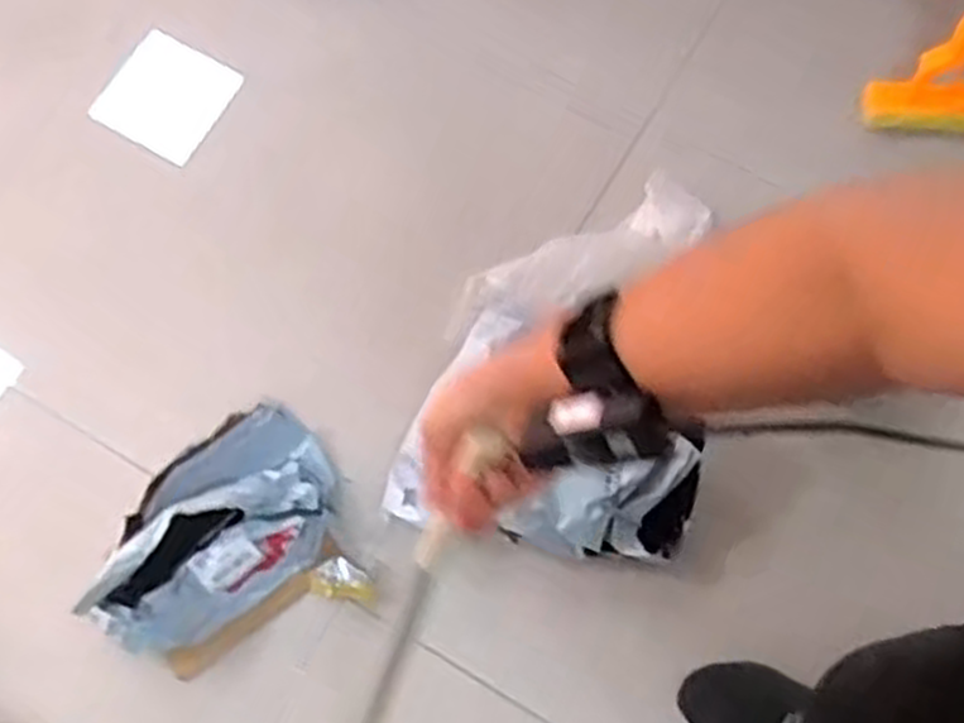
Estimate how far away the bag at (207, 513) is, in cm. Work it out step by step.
Edges: (75, 614), (320, 438)
Actual span ≈ 36.7 cm
Span in the image = √((320 − 75)² + (614 − 438)²) = 302 px
Focal length ≈ 1010 px
Distance = focal length × actual span / span in the image = 1010 × 36.7 / 302 = 122.7 cm
